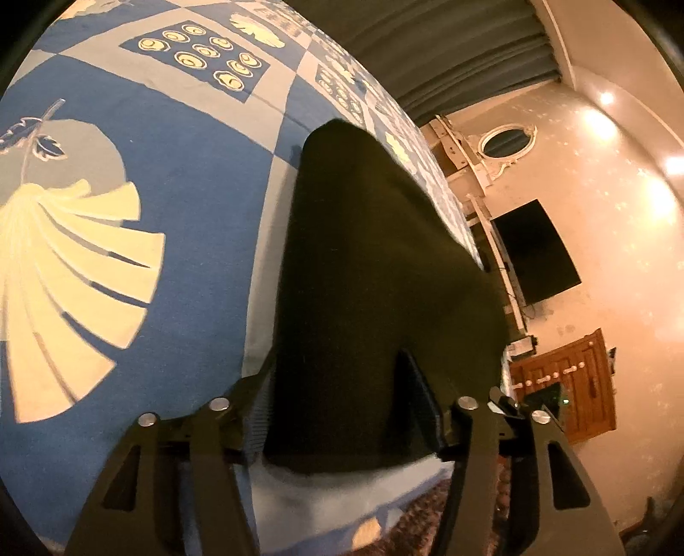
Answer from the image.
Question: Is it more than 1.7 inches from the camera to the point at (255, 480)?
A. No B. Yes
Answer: B

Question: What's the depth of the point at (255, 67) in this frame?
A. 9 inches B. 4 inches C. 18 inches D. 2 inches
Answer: A

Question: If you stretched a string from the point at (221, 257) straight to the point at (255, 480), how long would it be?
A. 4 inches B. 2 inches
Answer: A

